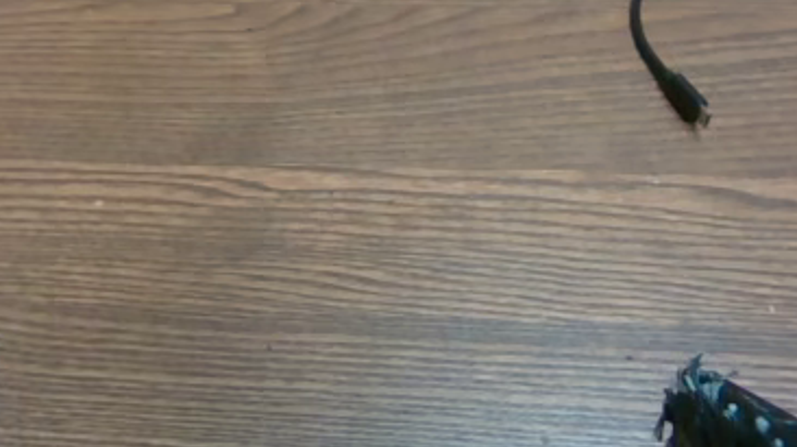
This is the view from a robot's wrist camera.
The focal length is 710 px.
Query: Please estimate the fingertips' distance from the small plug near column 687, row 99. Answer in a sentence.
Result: Right now, the small plug near column 687, row 99 is 275 mm from the gripper tips.
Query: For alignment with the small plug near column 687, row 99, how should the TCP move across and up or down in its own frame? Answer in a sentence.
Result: It's 156 mm right and 45 mm down in the gripper's frame.
